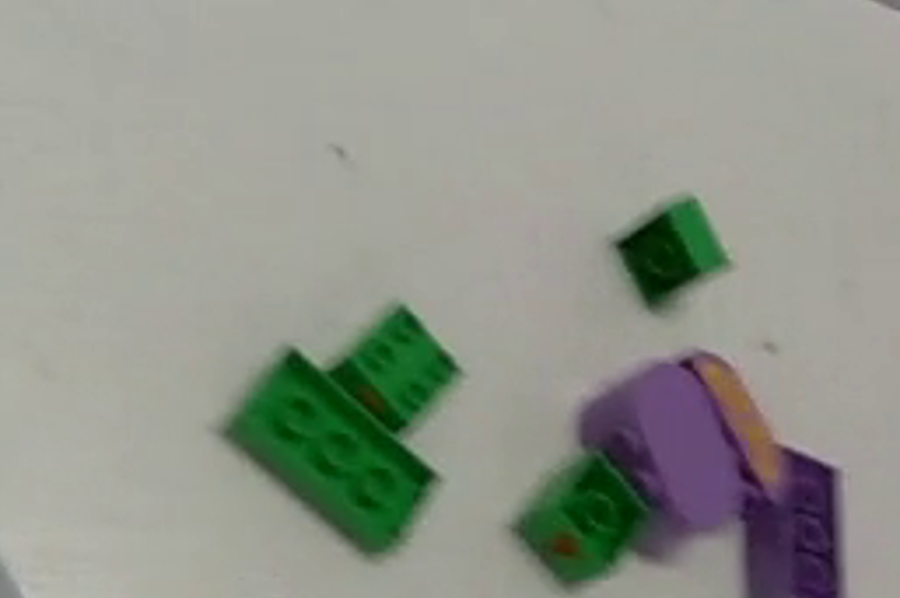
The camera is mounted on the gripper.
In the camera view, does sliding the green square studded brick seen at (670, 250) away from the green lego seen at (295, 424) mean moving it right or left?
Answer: right
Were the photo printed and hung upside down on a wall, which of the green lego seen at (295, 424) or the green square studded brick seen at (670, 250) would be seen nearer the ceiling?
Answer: the green lego
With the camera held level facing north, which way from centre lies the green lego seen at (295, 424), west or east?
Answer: west
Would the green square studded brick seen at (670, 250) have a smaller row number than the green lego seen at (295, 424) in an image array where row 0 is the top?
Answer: yes
